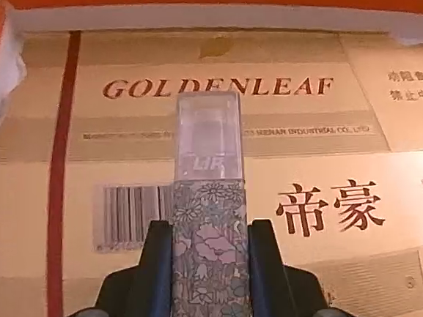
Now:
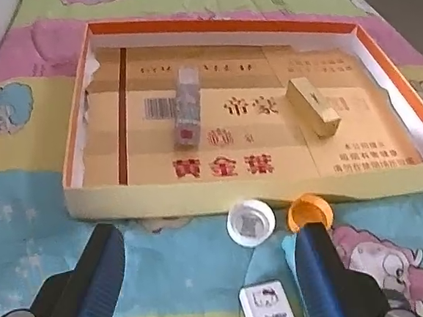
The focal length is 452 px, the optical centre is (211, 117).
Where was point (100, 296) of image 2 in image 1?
on the gripper
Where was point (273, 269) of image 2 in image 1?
out of view
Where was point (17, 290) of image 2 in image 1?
out of view
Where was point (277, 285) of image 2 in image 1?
out of view
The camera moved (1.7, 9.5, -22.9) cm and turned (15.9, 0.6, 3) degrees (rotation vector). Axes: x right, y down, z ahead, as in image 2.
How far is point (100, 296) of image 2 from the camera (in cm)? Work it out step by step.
Match in image 1: it moves with the camera, so can't triangulate
Estimated depth ≈ 9.8 cm
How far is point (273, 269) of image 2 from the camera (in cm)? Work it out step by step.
Match in image 1: out of view, so can't triangulate
Estimated depth ≈ 27.3 cm
